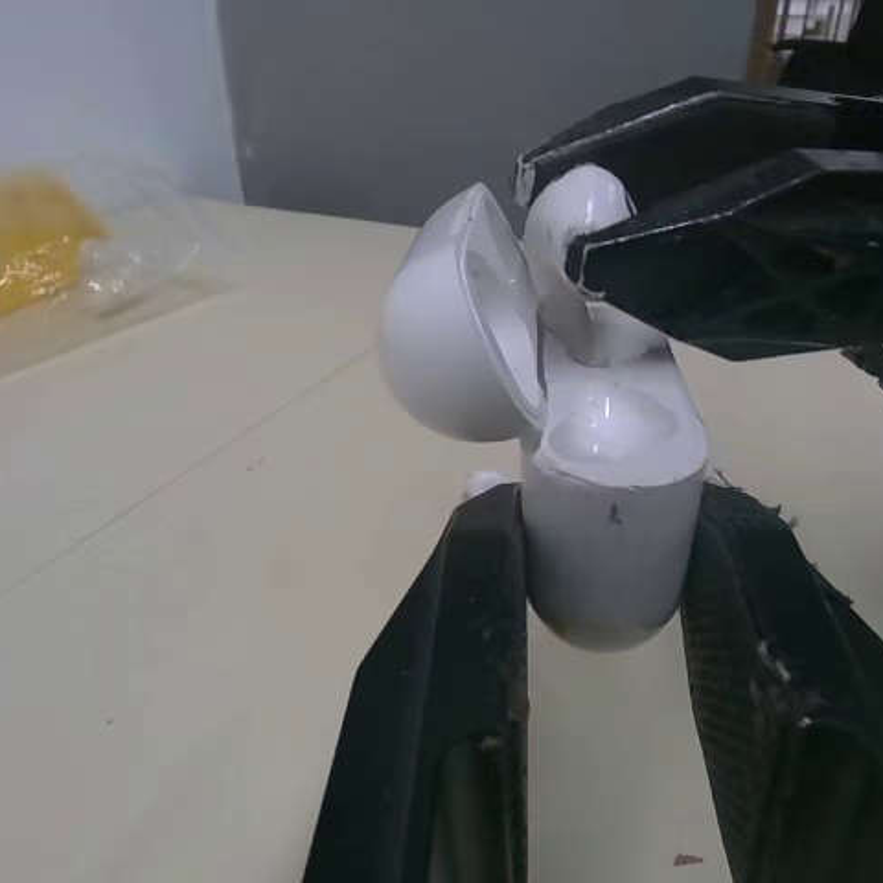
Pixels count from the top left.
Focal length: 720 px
the lid camera range	7.1 cm.
